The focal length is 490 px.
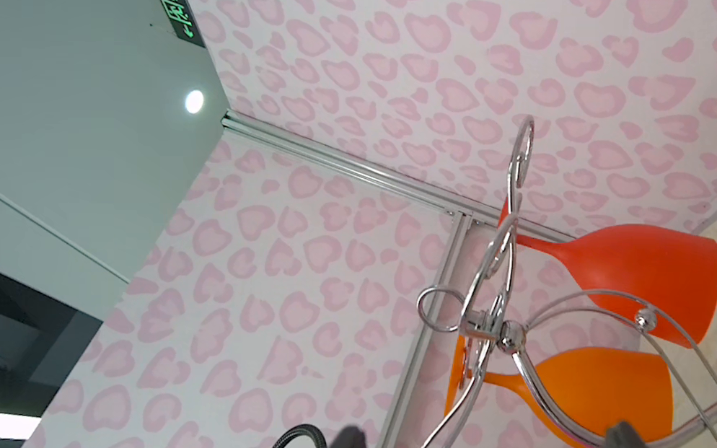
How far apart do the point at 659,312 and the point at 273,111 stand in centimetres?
91.7

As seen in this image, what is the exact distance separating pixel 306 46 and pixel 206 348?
53.5cm

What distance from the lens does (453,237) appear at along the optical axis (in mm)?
982

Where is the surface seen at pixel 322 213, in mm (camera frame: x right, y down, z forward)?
(-63, -24, 1064)

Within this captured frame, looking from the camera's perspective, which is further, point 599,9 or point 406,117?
point 406,117

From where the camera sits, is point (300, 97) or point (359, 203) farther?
point (359, 203)

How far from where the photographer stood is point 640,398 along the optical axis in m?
0.336

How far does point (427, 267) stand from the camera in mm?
994

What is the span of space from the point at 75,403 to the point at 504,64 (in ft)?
2.885

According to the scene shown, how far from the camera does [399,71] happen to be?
78.6 cm

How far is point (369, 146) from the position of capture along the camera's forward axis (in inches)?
40.21

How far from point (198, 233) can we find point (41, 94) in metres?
1.426

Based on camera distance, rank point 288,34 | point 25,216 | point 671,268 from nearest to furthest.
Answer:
1. point 671,268
2. point 288,34
3. point 25,216

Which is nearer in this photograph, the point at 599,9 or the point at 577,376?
the point at 577,376

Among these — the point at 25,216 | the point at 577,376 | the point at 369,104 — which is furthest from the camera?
the point at 25,216

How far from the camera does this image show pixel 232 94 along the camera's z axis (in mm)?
1092

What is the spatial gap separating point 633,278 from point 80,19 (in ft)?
7.604

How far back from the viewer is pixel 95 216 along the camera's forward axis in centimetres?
259.8

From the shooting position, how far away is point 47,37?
6.730ft

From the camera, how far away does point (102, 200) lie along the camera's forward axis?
8.467 ft

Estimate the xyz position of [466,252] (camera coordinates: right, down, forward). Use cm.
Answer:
(22.6, 5.7, 98.9)

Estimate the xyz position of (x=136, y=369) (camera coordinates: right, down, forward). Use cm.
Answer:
(-36.3, 23.0, 98.8)

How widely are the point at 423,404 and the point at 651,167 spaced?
1.824ft
